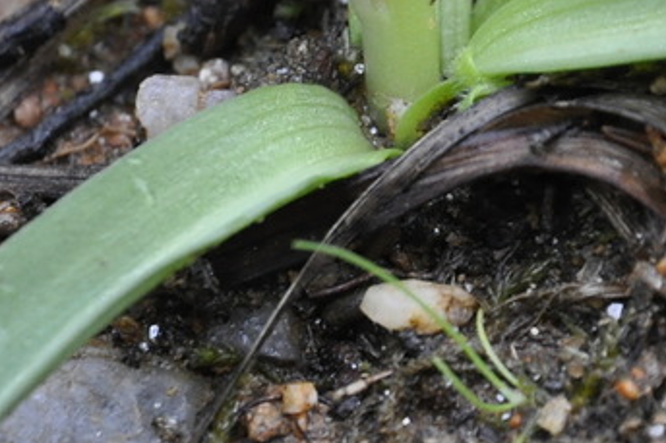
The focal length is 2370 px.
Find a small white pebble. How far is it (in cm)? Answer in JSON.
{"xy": [417, 306], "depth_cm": 18.5}
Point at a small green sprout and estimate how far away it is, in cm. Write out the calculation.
Pixel: (475, 353)
Opposite edges: (295, 242), (525, 407)
Apparent size = √((525 - 295)² + (407 - 242)²) = 283 px
Physical size ≈ 2.2 cm
Depth = focal length · physical size / apparent size = 2370 · 2.2 / 283 = 18.4 cm
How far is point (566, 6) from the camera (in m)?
0.179
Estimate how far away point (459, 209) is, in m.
0.189
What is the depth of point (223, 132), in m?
0.178
